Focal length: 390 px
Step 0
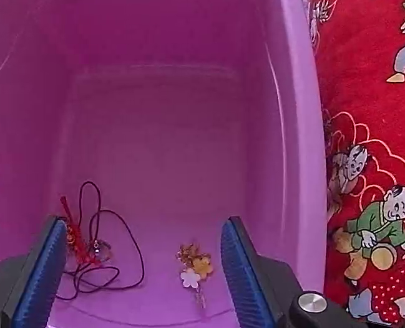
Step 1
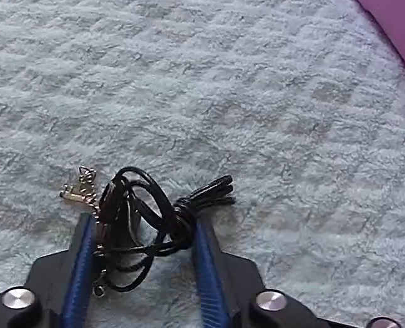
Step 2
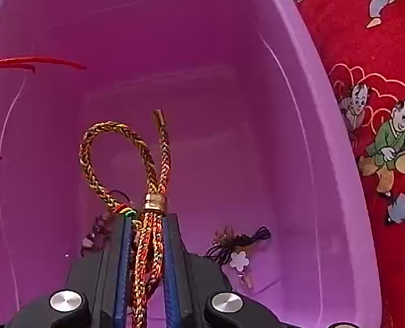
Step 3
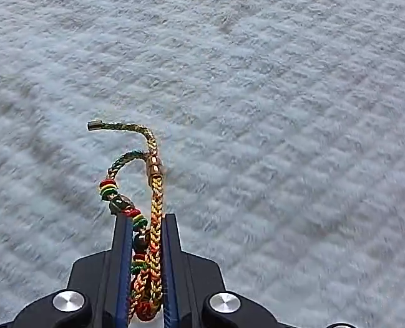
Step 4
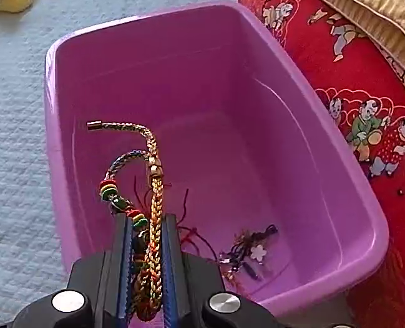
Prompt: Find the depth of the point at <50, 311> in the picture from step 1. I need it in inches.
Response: 2.9

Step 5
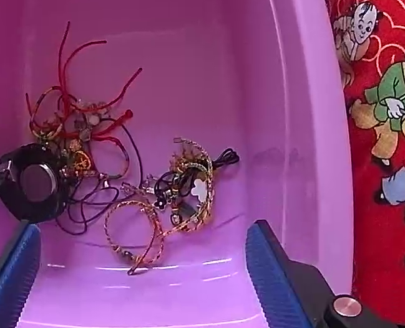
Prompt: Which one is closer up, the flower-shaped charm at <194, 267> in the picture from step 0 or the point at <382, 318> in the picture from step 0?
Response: point at <382, 318> in the picture from step 0

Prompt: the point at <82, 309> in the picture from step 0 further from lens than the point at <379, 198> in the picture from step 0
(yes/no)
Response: Yes

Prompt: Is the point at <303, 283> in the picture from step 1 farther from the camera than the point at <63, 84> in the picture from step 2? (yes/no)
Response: No

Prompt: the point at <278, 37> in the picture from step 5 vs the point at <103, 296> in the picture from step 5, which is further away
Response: point at <103, 296> in the picture from step 5

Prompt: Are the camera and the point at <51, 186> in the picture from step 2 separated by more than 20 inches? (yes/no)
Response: No

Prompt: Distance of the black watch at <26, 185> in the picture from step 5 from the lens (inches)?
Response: 11.5

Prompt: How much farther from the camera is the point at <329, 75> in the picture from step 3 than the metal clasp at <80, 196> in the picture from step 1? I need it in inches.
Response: 5.0

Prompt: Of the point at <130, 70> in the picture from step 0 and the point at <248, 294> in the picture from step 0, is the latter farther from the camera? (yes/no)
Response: No

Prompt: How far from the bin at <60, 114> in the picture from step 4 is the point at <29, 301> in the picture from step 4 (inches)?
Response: 9.5

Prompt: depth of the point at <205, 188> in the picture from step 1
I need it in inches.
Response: 5.0

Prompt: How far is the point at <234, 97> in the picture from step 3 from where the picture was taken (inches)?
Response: 9.3

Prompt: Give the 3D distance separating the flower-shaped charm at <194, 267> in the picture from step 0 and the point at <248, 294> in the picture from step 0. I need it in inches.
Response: 10.8

